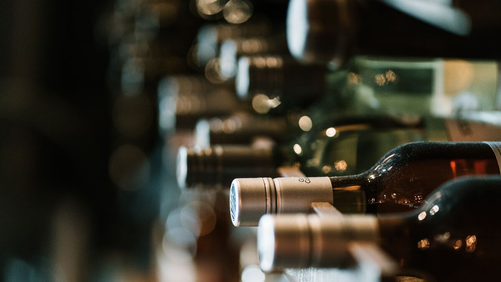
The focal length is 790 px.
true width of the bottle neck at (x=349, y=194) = 23 mm
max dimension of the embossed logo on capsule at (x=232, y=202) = 21 mm
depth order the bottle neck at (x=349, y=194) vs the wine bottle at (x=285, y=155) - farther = the wine bottle
